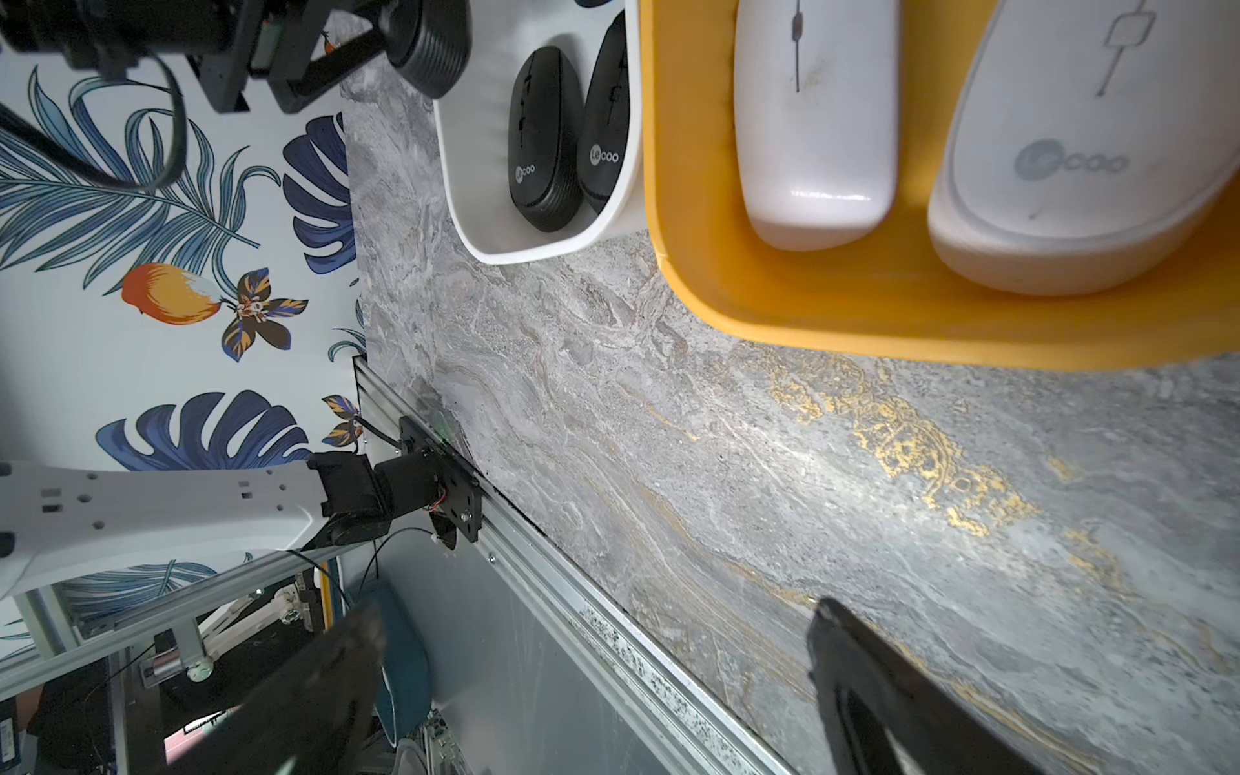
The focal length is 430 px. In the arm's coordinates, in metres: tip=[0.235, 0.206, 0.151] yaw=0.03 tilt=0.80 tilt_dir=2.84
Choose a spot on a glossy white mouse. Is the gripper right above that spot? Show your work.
Glossy white mouse: pixel (816, 68)
Spot straight below the gripper: (829, 444)
Offset right in the image ~ -0.007 m
Offset up in the image ~ 0.132 m
Image right, in the arm's axes = (cos(yaw), sin(yaw)) = (cos(0.03), sin(0.03)) = (1.000, 0.030)
Image up, in the arm's axes = (-sin(yaw), cos(yaw)) = (-0.030, 1.000)
Move = offset right * image right + offset up * image up = -0.007 * (1.000, 0.030) + 0.132 * (-0.030, 1.000) = (-0.011, 0.132) m
New position = tip + move = (0.235, 0.206) + (-0.011, 0.132) = (0.224, 0.338) m
Distance to move = sqrt((-0.011)**2 + 0.132**2) = 0.132 m
Lined up (within 0.02 m)? 0.132 >= 0.02, so no
